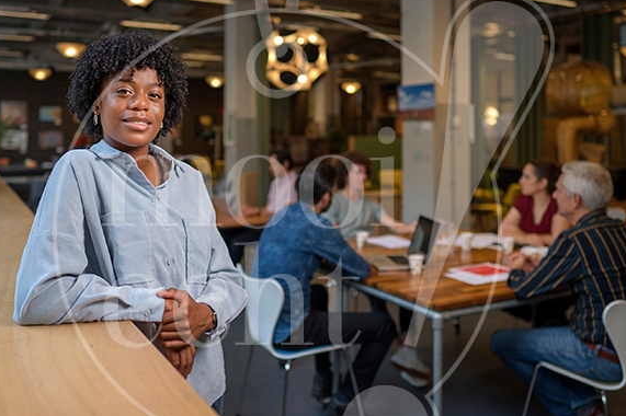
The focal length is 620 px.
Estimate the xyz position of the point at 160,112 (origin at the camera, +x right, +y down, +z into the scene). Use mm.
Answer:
(-348, -219, 1399)

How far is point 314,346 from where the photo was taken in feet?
10.4

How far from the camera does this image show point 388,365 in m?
4.07

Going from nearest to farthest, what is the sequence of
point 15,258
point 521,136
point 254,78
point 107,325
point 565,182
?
1. point 107,325
2. point 15,258
3. point 565,182
4. point 254,78
5. point 521,136

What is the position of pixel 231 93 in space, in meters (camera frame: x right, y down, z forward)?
(-1.38, -1.94, 10.39)

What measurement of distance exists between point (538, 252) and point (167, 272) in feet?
9.15

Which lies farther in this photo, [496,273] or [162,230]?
[496,273]

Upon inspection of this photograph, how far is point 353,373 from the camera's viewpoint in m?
3.25

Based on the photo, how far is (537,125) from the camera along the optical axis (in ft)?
42.0

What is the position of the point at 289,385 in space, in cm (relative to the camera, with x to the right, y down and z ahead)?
(-14, 109, 375)

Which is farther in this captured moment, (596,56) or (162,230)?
(596,56)

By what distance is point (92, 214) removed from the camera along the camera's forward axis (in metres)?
1.28

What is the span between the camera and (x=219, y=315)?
142cm

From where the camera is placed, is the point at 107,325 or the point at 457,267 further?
the point at 457,267

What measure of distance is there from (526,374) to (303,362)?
1.58 m

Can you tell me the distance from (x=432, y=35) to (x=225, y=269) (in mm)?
5112

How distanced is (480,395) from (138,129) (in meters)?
2.93

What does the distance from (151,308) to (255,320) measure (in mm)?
1859

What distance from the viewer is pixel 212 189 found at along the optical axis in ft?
30.6

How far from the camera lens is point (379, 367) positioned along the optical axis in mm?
3740

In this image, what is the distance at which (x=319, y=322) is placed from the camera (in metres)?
3.21

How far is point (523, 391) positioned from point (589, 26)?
10.2 meters

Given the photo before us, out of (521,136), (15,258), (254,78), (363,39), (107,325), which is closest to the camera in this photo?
(107,325)
